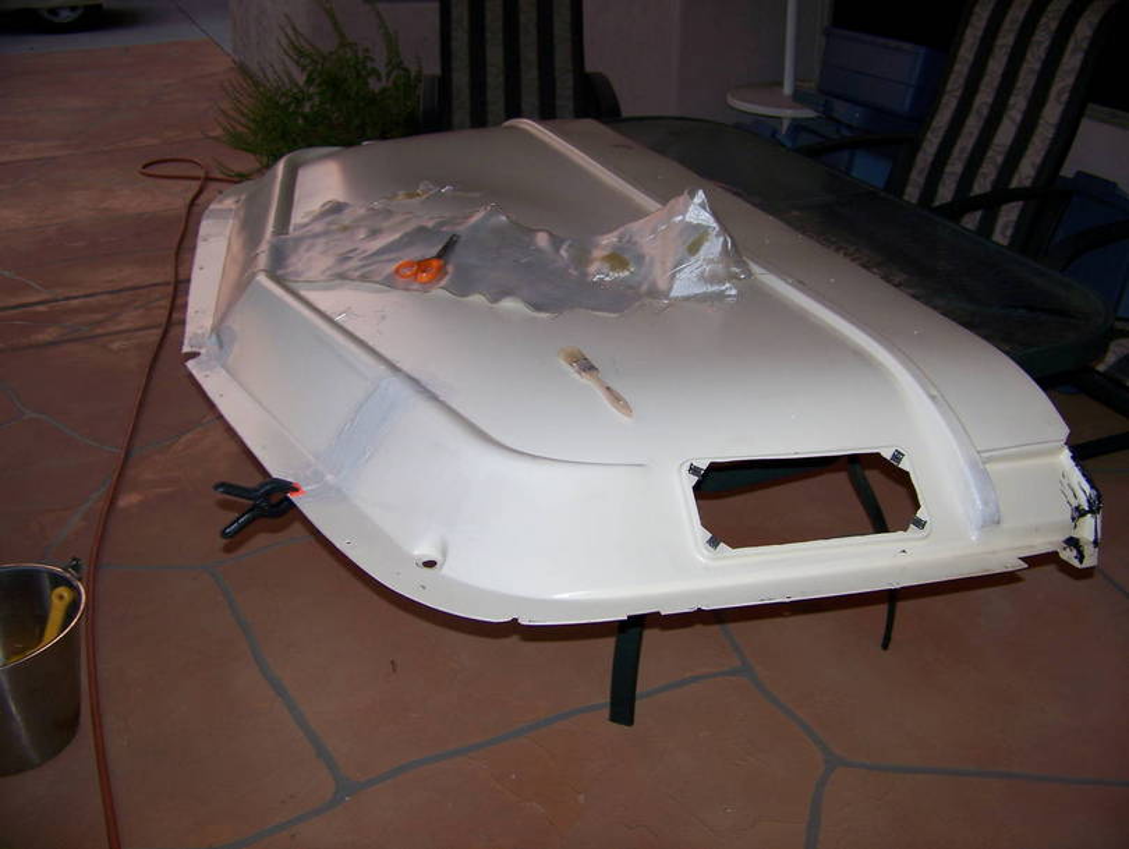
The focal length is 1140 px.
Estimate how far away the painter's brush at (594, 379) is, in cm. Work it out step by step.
Edges: (564, 348), (632, 414)
Physical span across the line of sight ≈ 11.4 cm
Span in pixels = √((632 − 564)² + (414 − 348)²) = 95 px
Depth = focal length × physical span / span in pixels = 1140 × 11.4 / 95 = 136.8 cm
